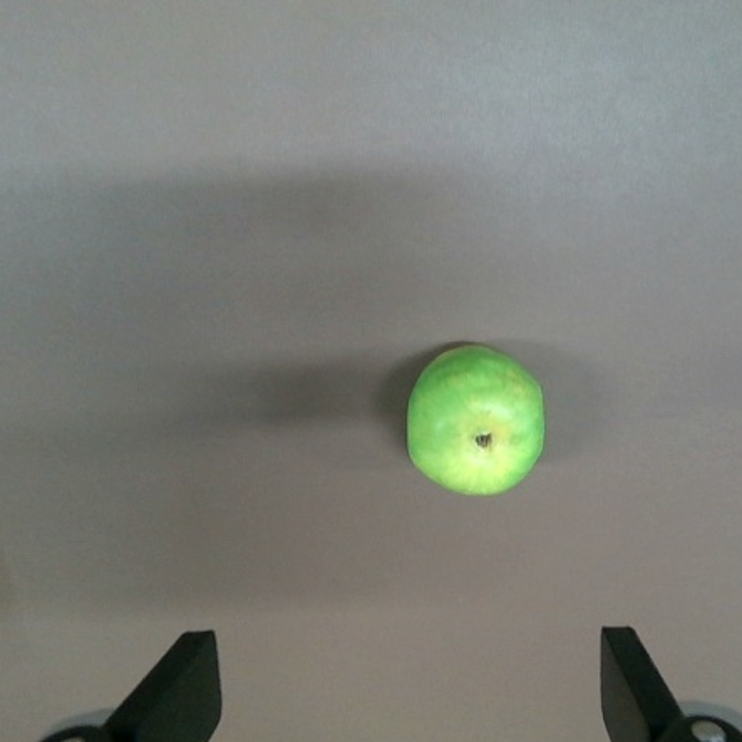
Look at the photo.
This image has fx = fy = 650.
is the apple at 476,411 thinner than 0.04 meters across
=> No
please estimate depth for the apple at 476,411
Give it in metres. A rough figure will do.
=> Roughly 0.33 meters
